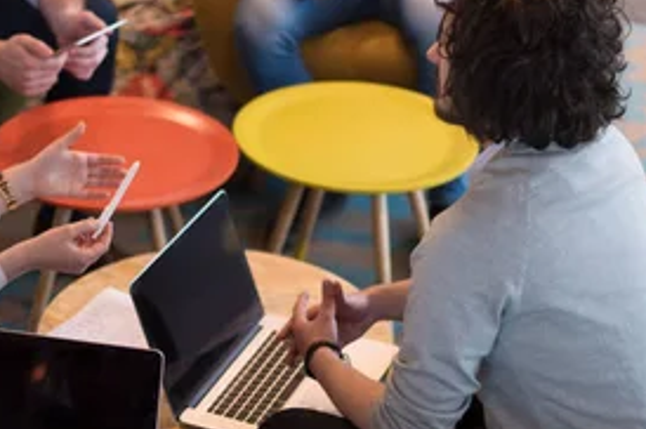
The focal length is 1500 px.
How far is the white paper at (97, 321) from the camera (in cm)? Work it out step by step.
Edges: (46, 332), (148, 345)
Physical size ≈ 16.2 cm
Apparent size = √((148 - 46)² + (345 - 332)²) = 103 px
Distance = focal length × physical size / apparent size = 1500 × 16.2 / 103 = 235.9 cm
